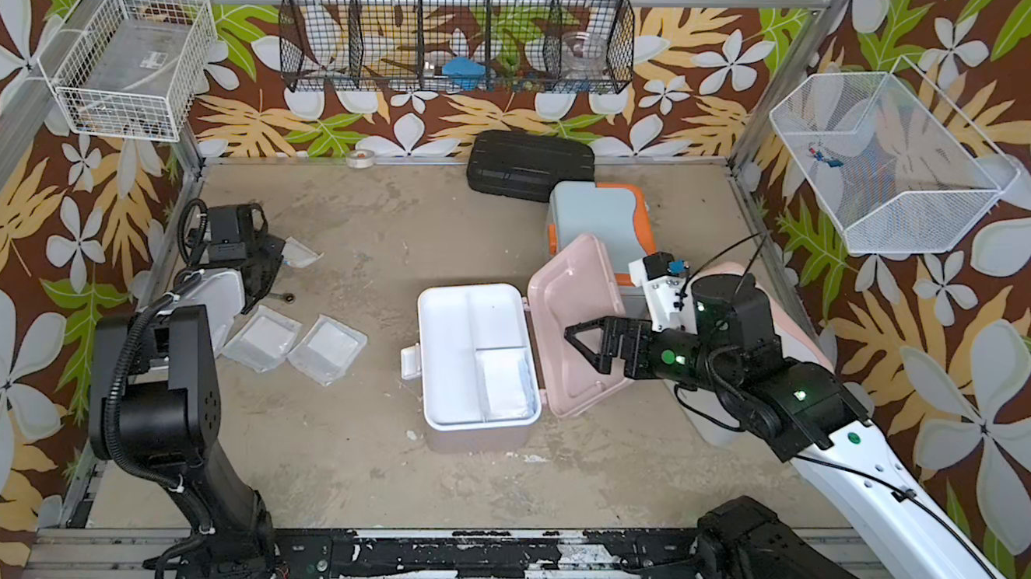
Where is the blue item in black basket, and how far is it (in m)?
(465, 72), 0.962 m
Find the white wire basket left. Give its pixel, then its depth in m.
(124, 71), 0.856 m
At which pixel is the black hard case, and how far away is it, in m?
(509, 163), 1.143 m
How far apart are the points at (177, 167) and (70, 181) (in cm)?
37.9
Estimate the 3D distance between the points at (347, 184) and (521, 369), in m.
0.57
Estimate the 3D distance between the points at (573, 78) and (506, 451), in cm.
62.7
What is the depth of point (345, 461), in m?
0.85
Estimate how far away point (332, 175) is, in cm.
122.4
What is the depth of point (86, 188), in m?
0.90
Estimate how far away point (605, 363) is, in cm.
64.2
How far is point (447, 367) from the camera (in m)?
0.82
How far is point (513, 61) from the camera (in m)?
1.01
